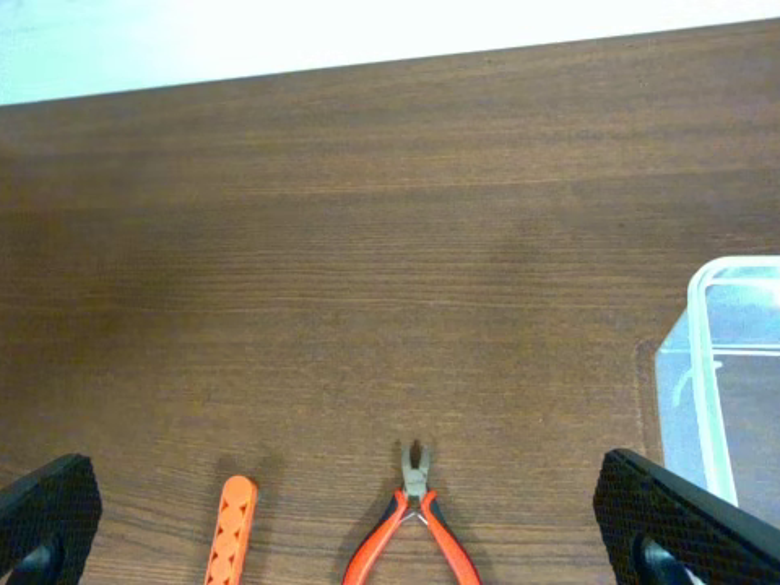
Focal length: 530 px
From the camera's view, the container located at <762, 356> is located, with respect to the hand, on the right.
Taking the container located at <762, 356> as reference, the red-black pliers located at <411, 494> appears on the left side in the photo.
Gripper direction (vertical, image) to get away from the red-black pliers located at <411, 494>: up.
